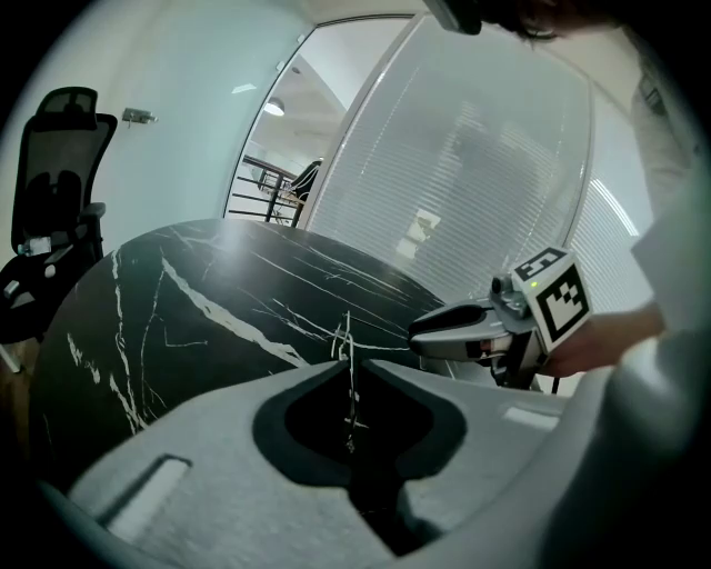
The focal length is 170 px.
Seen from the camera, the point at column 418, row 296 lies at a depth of 48.8 centimeters.
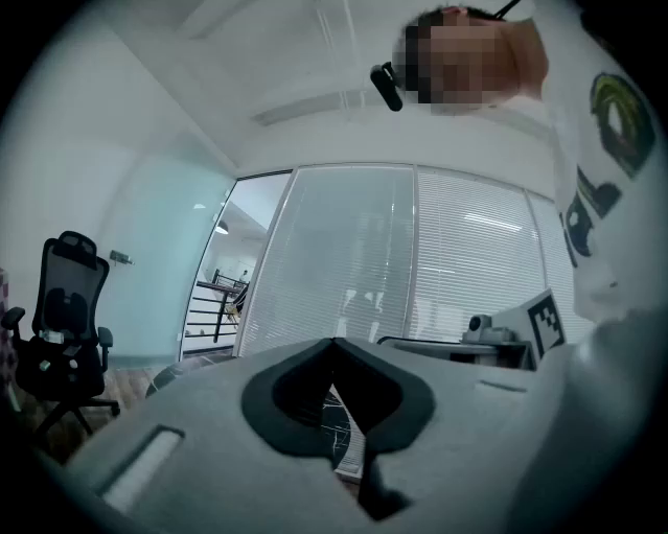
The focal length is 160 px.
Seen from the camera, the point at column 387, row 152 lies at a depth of 113.0 centimeters.
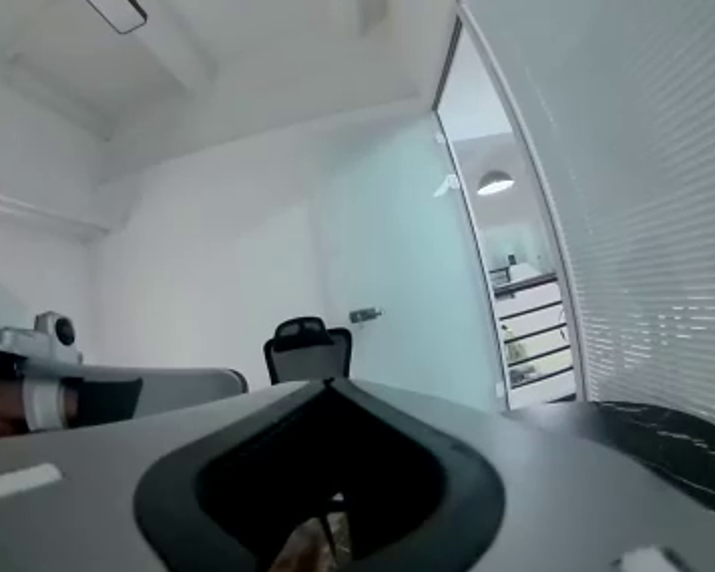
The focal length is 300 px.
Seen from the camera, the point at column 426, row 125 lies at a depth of 198.6 centimeters.
